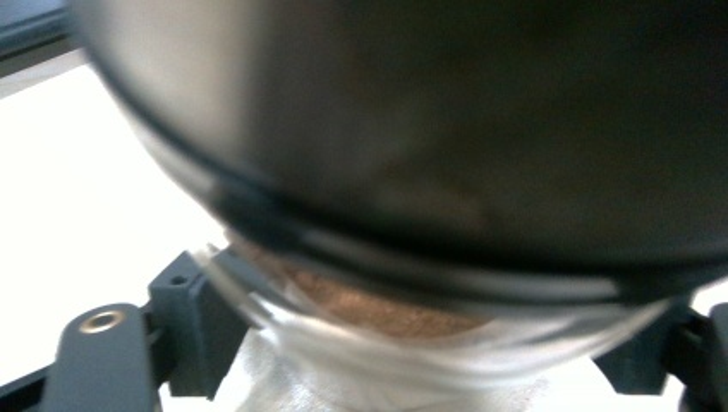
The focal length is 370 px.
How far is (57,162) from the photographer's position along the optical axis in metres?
0.125

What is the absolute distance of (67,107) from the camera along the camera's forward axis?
143mm

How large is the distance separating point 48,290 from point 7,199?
2.44 inches

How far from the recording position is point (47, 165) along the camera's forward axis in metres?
0.129

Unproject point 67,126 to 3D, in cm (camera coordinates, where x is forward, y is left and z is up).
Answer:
(13.7, 11.0, 3.0)

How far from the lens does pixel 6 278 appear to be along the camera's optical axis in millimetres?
115

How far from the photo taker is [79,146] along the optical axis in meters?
0.127

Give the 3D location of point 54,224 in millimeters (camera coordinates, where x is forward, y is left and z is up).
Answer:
(105, 88, -5)

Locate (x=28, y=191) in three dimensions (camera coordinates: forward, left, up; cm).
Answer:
(12.0, 10.9, 0.5)

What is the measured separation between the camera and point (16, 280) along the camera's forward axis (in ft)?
0.363

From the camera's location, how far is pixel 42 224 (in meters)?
0.104

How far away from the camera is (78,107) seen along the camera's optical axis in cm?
14.1

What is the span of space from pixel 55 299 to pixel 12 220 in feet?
0.138

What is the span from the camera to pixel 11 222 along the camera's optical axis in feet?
0.384

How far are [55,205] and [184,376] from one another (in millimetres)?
79
